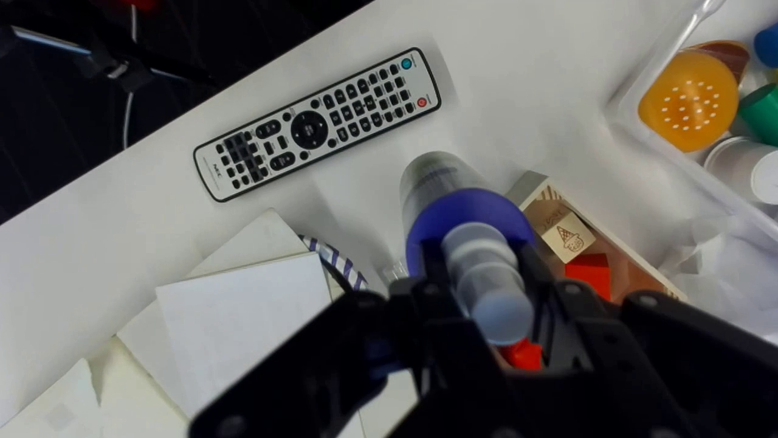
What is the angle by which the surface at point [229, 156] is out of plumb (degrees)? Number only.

88

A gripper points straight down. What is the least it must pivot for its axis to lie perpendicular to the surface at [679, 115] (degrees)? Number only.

10

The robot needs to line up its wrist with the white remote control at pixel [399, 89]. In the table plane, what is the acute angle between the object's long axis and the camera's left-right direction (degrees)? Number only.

23

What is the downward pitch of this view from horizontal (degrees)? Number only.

81

